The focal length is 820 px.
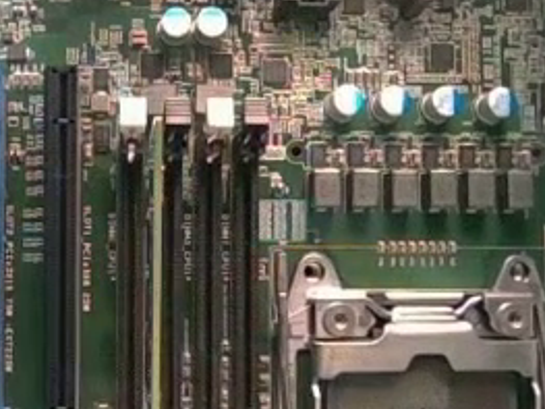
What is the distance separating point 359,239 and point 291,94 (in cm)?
4.4

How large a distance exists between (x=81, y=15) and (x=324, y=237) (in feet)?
0.294

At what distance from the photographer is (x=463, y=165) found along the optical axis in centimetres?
23.7

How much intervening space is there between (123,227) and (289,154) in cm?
4.9

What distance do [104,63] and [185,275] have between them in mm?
61

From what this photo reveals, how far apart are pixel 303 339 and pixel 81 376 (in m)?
0.060

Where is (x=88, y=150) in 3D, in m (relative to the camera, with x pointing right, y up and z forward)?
(-0.050, 0.015, 0.217)

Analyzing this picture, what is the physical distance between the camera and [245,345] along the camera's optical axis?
0.219m

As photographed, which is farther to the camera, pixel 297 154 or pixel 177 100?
pixel 297 154

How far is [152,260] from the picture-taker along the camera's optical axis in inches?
8.30

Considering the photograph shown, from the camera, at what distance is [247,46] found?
228 millimetres

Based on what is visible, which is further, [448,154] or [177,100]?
[448,154]

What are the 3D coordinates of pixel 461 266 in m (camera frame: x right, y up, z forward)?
(0.050, -0.017, 0.235)

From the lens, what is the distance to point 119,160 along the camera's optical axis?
0.216 m

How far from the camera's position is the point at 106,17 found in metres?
0.221

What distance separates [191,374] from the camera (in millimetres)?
215

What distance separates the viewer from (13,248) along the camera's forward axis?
210 mm

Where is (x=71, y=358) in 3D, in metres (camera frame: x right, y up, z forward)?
(-0.052, -0.040, 0.206)

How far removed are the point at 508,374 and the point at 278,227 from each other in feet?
0.239

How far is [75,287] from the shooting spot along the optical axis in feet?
0.686

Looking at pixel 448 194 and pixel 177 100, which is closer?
pixel 177 100
